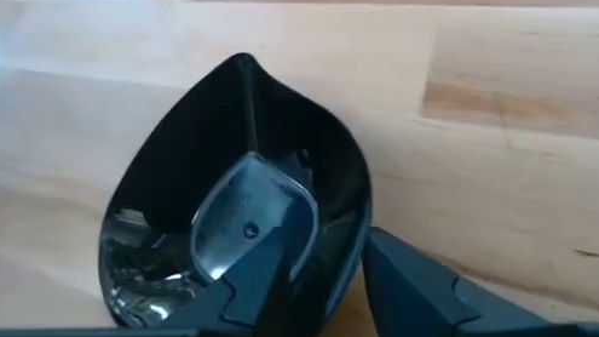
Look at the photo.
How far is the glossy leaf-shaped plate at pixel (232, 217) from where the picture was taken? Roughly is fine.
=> 13 centimeters
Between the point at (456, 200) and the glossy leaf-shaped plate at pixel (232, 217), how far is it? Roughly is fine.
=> 7 centimeters
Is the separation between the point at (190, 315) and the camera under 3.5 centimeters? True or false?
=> False
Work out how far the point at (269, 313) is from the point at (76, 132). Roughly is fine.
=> 16 centimeters
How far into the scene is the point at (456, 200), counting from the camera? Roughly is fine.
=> 12 centimeters
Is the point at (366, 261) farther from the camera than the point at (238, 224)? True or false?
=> False
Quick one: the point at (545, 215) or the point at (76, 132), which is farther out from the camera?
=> The point at (76, 132)
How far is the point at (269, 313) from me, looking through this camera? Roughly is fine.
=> 7 centimeters
